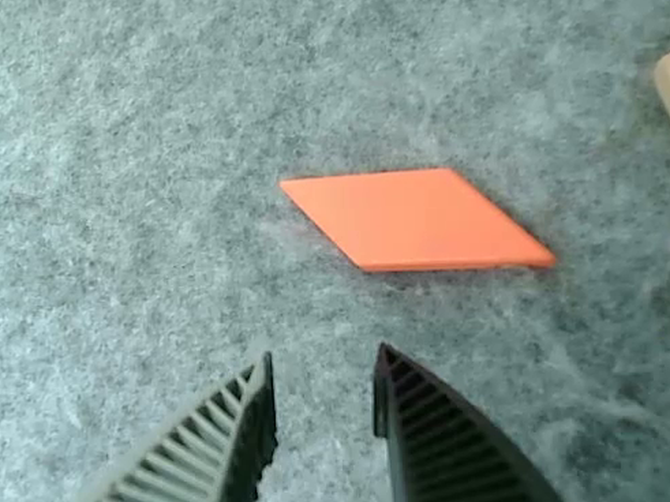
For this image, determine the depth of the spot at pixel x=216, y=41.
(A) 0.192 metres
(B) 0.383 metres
A
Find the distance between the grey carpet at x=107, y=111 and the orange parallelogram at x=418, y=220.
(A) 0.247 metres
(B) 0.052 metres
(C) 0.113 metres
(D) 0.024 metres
C
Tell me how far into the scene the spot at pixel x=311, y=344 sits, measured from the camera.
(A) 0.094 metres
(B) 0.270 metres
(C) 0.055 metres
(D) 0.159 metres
D
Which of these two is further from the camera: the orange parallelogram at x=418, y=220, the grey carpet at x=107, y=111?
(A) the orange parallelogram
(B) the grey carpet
B
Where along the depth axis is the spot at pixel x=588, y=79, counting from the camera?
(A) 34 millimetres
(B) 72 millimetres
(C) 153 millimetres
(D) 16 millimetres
C
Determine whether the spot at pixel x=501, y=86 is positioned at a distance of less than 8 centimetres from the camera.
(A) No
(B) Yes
A
